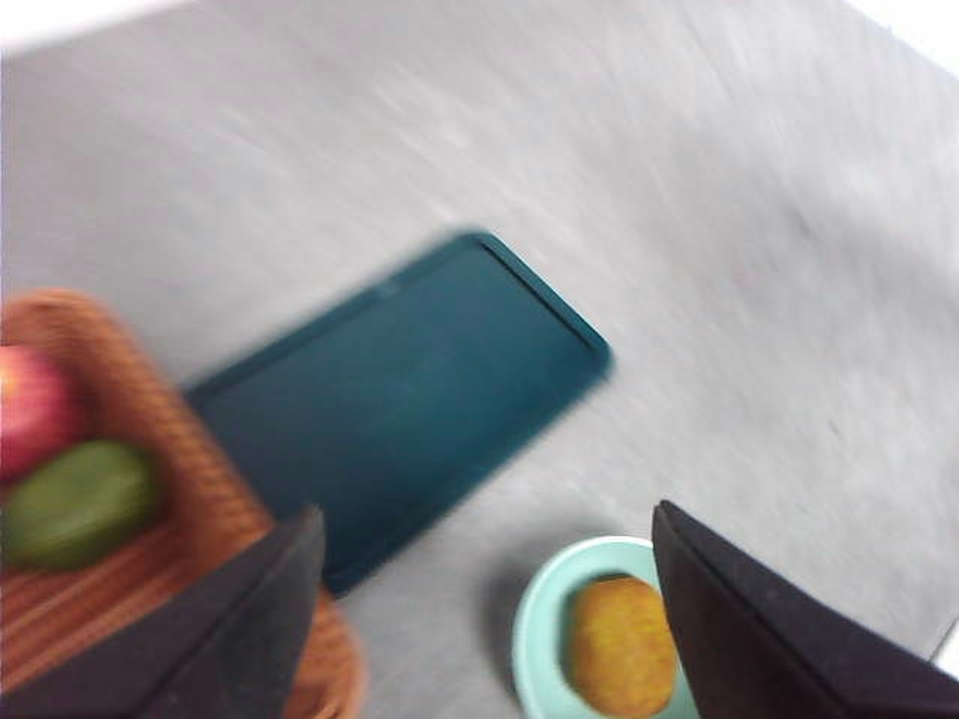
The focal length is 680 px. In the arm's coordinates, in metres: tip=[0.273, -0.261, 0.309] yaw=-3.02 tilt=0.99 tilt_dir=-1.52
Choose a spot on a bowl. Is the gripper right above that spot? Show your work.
Bowl: at (532, 629)
Where the gripper would land: below the picture
Error right in the picture ≈ 0.053 m
Error up in the picture ≈ 0.055 m
Picture right, in the arm's axes = (cos(yaw), sin(yaw)) = (cos(-3.02), sin(-3.02)) = (-0.993, -0.121)
Picture up, in the arm's axes = (-sin(yaw), cos(yaw)) = (0.121, -0.993)
Move = error right × picture right + error up × picture up = 0.053 × (-0.993, -0.121) + 0.055 × (0.121, -0.993) = (-0.046, -0.061) m
New position = tip + move = (0.273, -0.261) + (-0.046, -0.061) = (0.227, -0.322) m
Length of the move = √((-0.046)² + (-0.061)²) = 0.076 m
Lined up (within 0.02 m)? 0.076 ≥ 0.02, so no
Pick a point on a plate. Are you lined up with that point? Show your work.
Plate: at (405, 405)
Where the gripper would land: below the picture
Error right in the picture ≈ -0.029 m
Error up in the picture ≈ 0.189 m
Picture right, in the arm's axes = (cos(yaw), sin(yaw)) = (cos(-3.02), sin(-3.02)) = (-0.993, -0.121)
Picture up, in the arm's axes = (-sin(yaw), cos(yaw)) = (0.121, -0.993)
Move = error right × picture right + error up × picture up = -0.029 × (-0.993, -0.121) + 0.189 × (0.121, -0.993) = (0.052, -0.184) m
New position = tip + move = (0.273, -0.261) + (0.052, -0.184) = (0.325, -0.445) m
Length of the move = √(0.052² + (-0.184)²) = 0.191 m
Lined up (within 0.02 m)? 0.191 ≥ 0.02, so no
